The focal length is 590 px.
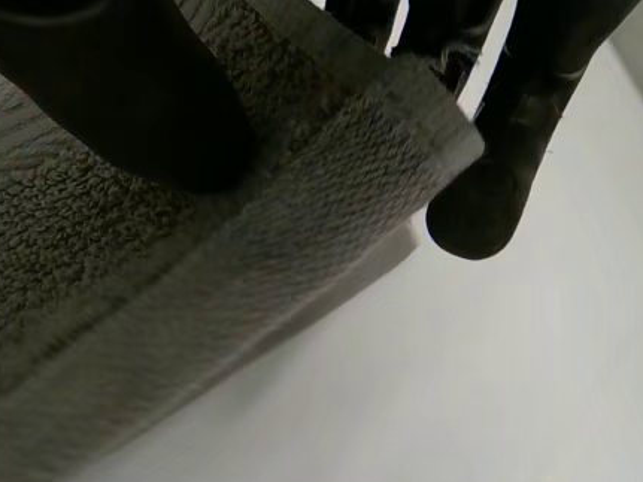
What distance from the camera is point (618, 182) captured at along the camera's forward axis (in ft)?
1.693

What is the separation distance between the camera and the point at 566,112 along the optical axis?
0.506 meters

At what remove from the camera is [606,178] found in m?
0.509

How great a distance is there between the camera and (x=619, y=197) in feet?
1.677

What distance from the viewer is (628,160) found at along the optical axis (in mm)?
532

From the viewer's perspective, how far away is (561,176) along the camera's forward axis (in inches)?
18.82

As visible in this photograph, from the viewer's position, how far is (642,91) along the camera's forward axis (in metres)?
0.580

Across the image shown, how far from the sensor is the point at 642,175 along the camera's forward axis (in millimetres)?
536
